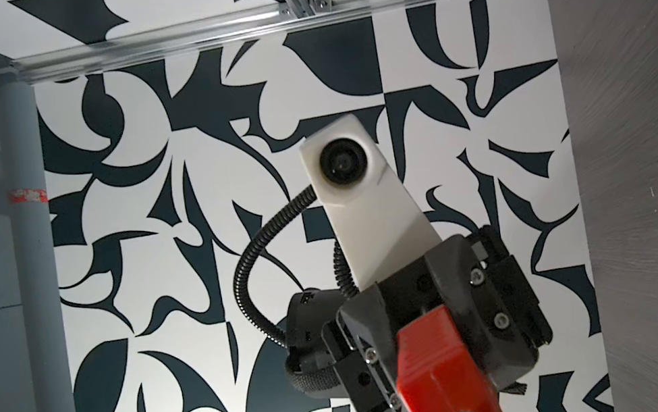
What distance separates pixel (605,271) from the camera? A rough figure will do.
approximately 564 mm
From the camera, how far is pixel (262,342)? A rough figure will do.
approximately 822 mm
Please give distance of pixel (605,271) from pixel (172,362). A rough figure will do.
approximately 740 mm
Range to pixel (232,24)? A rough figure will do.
approximately 884 mm
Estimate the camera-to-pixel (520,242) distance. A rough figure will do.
approximately 726 mm
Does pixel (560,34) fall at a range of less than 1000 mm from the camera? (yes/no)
yes
